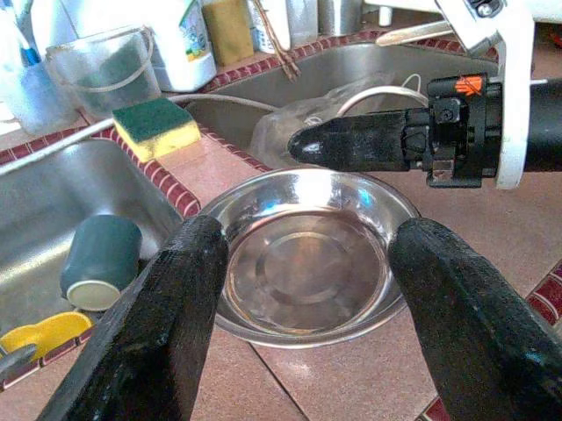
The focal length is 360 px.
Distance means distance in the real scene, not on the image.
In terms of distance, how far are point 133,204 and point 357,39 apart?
487mm

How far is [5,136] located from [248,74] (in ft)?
1.133

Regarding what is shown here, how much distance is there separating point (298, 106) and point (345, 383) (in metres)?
0.492

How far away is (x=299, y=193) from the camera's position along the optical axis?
25.5 cm

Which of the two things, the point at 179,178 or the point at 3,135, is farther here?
the point at 3,135

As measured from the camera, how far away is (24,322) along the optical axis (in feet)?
1.335

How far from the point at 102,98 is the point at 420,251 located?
0.436 metres

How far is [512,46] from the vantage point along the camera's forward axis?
6.26 inches

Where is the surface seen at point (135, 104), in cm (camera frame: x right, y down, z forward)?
(-17.3, -12.1, 41.5)

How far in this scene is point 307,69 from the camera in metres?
0.623

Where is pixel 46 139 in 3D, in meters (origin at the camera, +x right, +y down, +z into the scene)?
(-0.299, -0.087, 0.445)

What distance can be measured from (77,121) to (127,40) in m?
0.125

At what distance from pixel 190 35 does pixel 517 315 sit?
0.506 metres

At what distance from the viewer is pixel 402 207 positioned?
0.713 ft

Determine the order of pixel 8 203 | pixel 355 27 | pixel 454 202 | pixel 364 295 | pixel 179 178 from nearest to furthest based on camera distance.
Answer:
pixel 364 295 → pixel 454 202 → pixel 179 178 → pixel 8 203 → pixel 355 27

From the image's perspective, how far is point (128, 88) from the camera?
1.402 ft

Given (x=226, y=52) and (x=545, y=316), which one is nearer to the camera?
(x=545, y=316)

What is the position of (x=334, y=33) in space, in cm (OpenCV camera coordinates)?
(9.5, -32.2, 65.2)

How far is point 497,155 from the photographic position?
0.570ft

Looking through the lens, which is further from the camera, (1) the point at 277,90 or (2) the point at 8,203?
(1) the point at 277,90

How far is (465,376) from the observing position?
6.7 centimetres

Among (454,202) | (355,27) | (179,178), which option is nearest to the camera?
(454,202)

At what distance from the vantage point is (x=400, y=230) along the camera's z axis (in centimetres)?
10.5
